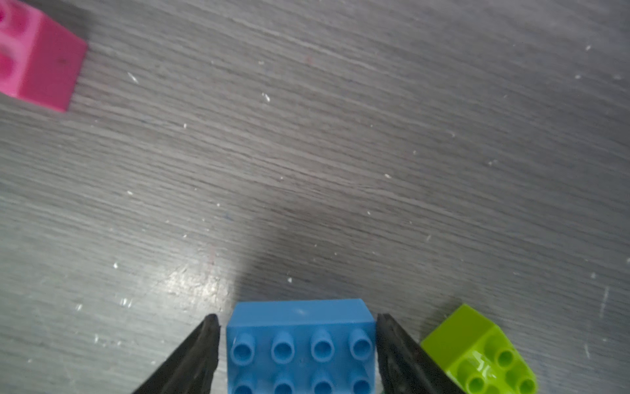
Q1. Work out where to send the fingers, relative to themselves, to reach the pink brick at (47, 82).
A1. Left by 10.5 cm; up by 8.7 cm; forward by 3.5 cm.

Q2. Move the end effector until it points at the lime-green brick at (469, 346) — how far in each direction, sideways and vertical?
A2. Right by 7.2 cm; down by 1.0 cm.

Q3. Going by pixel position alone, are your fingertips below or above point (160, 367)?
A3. Above.

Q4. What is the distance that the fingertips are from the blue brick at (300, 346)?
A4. 1.3 cm.

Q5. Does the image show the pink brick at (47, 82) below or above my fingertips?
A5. Above.

